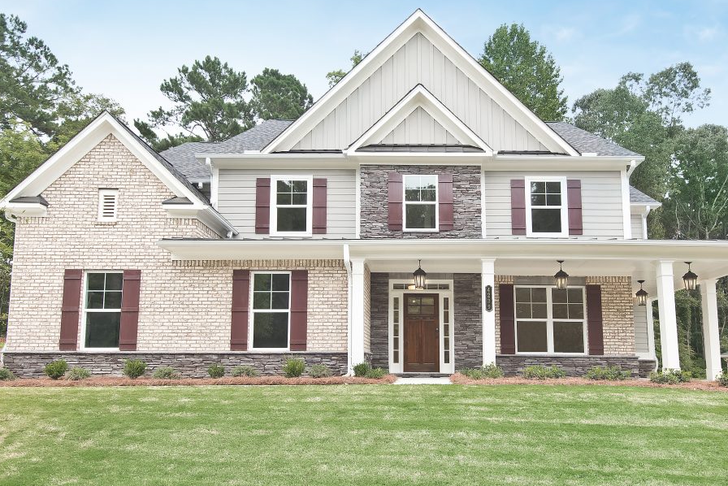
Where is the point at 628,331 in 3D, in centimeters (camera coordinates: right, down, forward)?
(711, 239, 1789)

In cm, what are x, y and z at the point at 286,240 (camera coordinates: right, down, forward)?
(-179, -8, 1584)

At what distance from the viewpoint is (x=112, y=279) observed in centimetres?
1676

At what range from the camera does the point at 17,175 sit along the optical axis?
32.7 meters

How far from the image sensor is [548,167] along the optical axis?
18383 mm

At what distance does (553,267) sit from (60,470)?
1275 cm

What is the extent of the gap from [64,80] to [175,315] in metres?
29.3

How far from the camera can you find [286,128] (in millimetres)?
19603

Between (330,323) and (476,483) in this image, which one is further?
(330,323)

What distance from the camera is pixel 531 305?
720 inches

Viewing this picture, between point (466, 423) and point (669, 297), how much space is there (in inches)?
308

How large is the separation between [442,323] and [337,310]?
3106 millimetres

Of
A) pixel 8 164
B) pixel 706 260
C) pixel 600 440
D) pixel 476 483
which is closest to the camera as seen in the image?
pixel 476 483

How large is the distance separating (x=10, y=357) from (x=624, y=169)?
1637 cm

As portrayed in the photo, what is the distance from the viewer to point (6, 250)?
27.5m

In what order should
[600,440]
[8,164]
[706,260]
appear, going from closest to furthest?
[600,440] < [706,260] < [8,164]

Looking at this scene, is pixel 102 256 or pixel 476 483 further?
pixel 102 256

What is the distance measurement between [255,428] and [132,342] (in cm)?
753

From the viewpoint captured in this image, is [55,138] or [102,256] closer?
[102,256]

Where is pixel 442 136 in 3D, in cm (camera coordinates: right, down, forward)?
(210, -286, 1786)

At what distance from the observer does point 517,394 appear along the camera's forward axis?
12325mm

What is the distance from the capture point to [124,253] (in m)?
16.7

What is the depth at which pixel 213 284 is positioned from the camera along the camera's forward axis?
16.7 meters
